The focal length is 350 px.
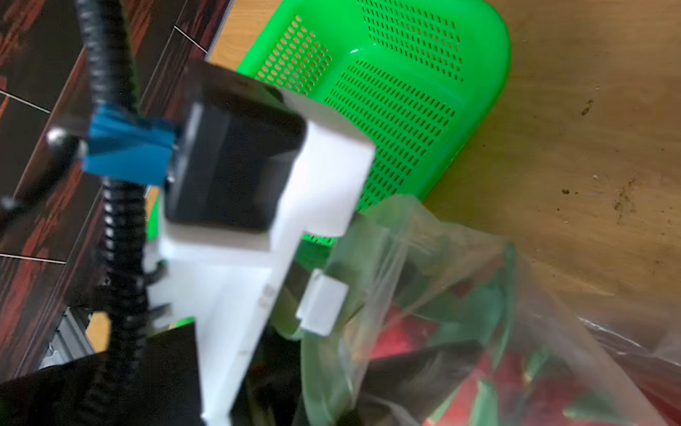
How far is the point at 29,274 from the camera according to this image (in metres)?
0.57

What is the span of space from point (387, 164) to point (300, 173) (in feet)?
0.98

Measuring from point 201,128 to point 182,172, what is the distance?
10 mm

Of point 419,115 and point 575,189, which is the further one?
point 419,115

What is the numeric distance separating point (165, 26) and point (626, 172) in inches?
27.37

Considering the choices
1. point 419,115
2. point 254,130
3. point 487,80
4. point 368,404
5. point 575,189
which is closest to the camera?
point 254,130

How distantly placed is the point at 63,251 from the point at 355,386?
72.1 centimetres

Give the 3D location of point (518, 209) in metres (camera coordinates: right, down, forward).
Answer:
(0.151, -0.004, 0.308)

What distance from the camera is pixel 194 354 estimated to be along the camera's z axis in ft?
0.36

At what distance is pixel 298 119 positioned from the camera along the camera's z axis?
0.253 ft

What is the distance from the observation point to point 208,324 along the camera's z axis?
99mm

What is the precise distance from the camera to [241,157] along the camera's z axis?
7.3cm

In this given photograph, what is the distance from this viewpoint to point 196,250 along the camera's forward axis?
2.99 inches

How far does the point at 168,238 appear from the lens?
7.3 cm

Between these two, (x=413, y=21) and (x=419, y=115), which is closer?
(x=413, y=21)

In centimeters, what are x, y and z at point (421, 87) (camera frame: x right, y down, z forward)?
(8.7, -12.8, 37.6)

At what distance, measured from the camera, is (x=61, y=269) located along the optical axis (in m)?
0.60
